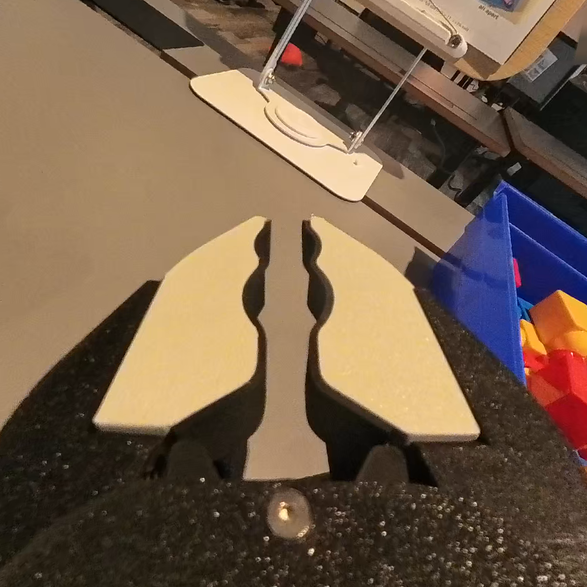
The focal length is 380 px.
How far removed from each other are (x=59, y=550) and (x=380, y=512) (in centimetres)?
3.9

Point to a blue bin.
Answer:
(471,278)

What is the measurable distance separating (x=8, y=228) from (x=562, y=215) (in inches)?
72.01

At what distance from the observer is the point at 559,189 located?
4.823 ft

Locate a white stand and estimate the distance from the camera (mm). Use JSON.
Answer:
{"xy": [289, 129], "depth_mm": 413}

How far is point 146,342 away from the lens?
78 mm

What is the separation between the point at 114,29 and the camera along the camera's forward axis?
38.1 centimetres

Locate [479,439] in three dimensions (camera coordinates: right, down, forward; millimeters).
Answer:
(30, 22, 65)

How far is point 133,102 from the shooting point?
31.7 cm

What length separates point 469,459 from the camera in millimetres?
63

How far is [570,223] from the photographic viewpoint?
151.8 centimetres

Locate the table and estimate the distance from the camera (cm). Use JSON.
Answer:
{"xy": [27, 159], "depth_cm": 22.8}

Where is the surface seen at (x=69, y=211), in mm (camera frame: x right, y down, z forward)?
(-134, -52, 220)

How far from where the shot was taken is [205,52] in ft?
1.49

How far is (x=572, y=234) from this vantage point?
1.071 ft

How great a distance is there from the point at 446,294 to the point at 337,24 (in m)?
1.66
